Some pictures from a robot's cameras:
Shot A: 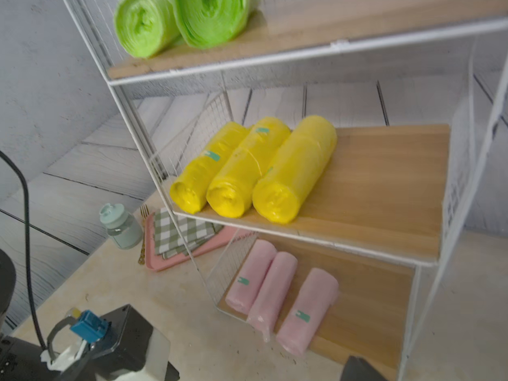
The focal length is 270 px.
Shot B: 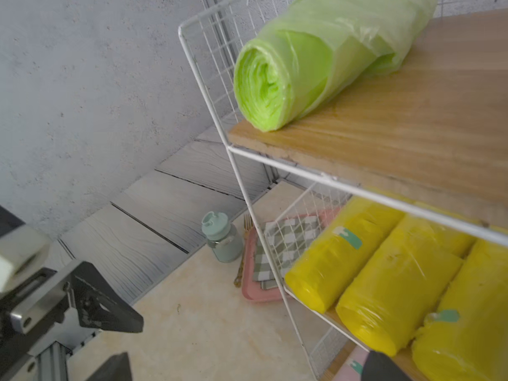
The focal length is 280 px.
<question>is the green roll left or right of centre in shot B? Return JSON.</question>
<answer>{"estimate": "right"}</answer>
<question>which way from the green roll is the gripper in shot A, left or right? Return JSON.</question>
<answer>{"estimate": "right"}</answer>
